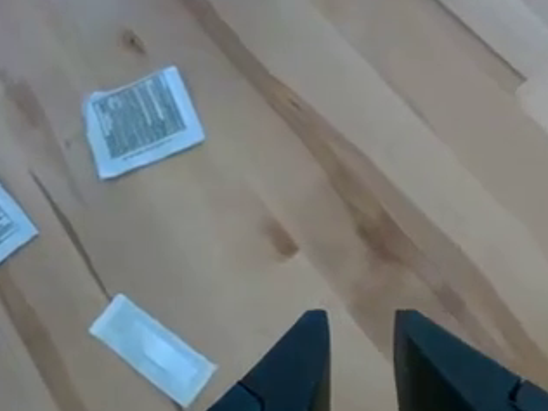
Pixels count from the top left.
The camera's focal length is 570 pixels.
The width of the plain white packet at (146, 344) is 2.2 centimetres.
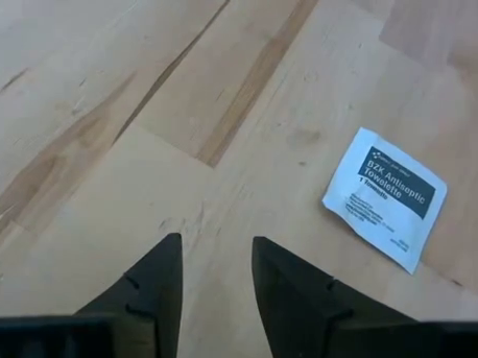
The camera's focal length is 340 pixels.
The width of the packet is 5.1 centimetres.
